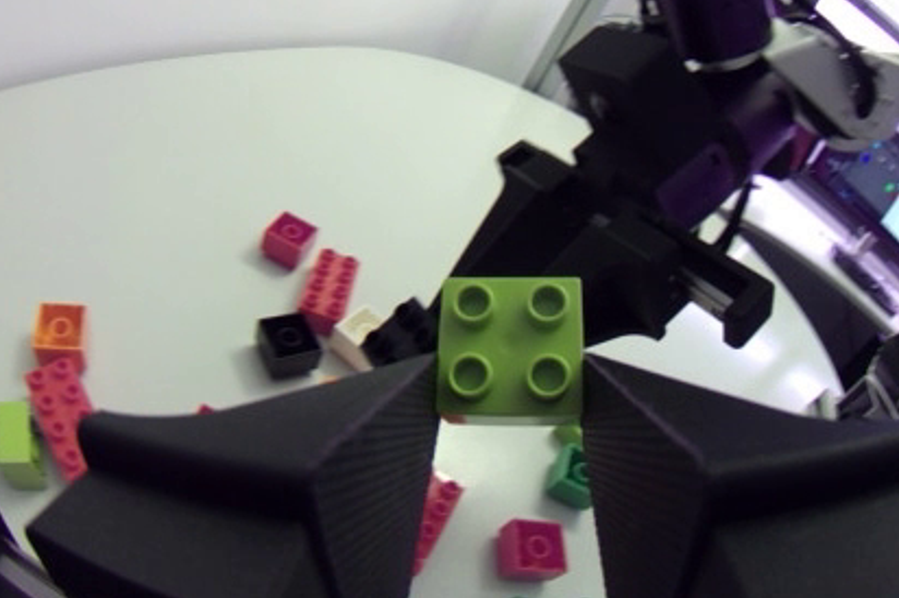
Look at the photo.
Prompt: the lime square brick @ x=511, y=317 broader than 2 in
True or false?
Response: false

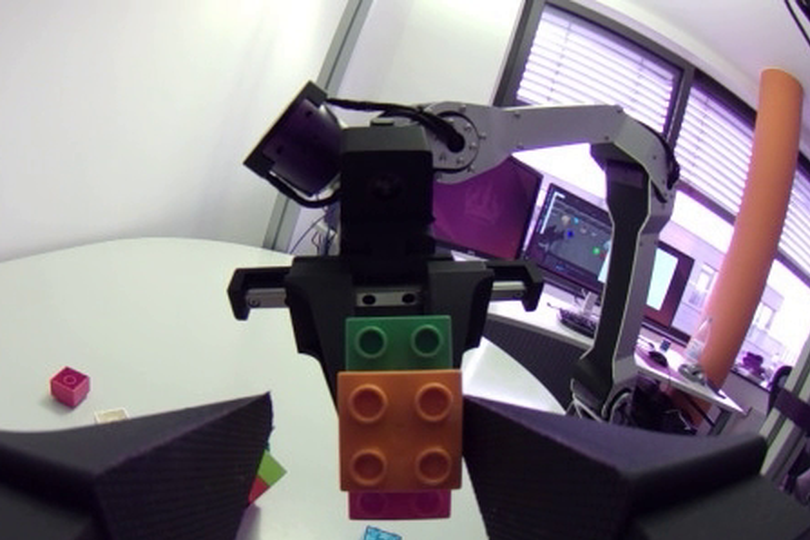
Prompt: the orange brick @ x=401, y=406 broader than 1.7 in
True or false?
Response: false

